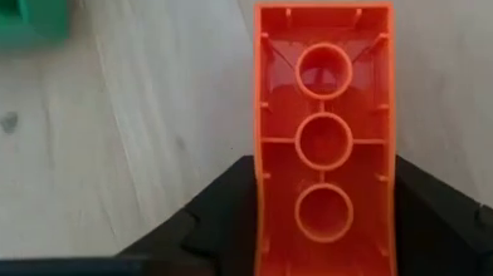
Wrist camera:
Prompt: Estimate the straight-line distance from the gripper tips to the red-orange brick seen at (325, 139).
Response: 19 mm

